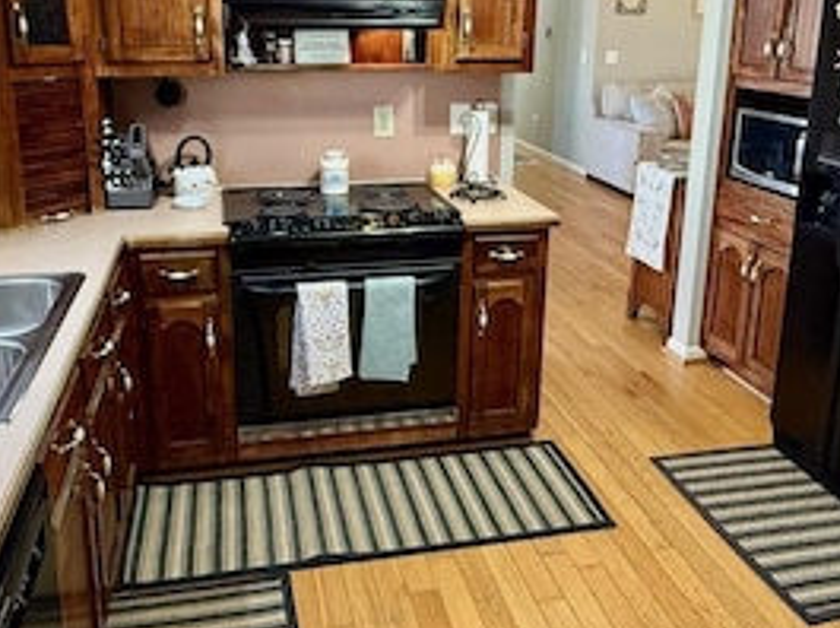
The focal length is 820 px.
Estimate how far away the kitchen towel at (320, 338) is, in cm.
265.8
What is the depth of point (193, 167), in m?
2.87
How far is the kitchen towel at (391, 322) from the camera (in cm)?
270.7
